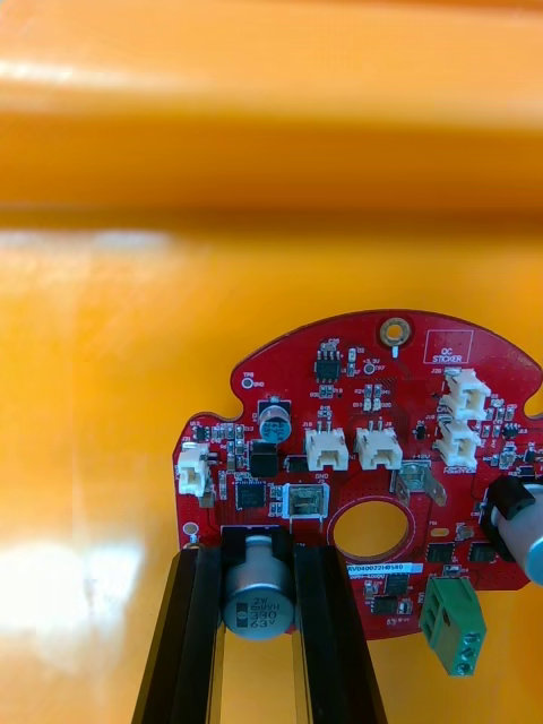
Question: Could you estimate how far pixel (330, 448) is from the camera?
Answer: 99 millimeters

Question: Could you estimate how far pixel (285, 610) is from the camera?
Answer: 94 millimeters

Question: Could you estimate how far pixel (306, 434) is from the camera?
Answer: 103 millimeters

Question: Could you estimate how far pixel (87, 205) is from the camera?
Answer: 114 millimeters

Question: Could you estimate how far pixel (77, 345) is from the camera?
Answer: 123 millimeters

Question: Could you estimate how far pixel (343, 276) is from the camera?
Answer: 129 millimeters

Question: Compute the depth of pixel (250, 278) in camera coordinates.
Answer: 125 millimeters

